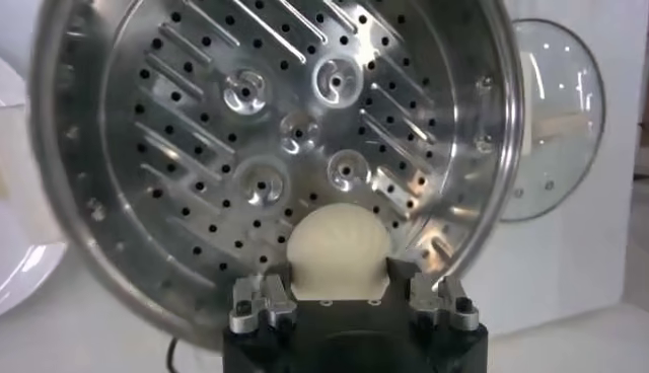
**Question:** What's the z-distance of the point at [494, 71] from the camera? Use centimeters.
**Answer:** 23.4

**Question:** Please determine how far apart the perforated tray located at [204, 152] and the point at [154, 33] are. Use centimeters.
**Answer:** 8.8

**Question:** In this picture, how far from the camera is the perforated tray located at [204, 152]? Use centimeters.
**Answer:** 25.6

**Question:** I want the one farther from the camera, the point at [545, 247] or the point at [154, 33].
**Answer:** point at [545, 247]

**Question:** Identify whichever of the point at [245, 152] and the point at [81, 154] lies farther from the camera.
**Answer:** point at [245, 152]

**Question:** What depth would a depth sensor at the camera report for the point at [257, 177]? Use centimeters.
**Answer:** 26.8

**Question:** Depth of the point at [618, 242] from the viewer? Use centimeters.
**Answer:** 56.6

**Question:** Estimate the true distance between the point at [618, 242] and the point at [81, 154]. Use centimeters.
**Answer:** 75.2

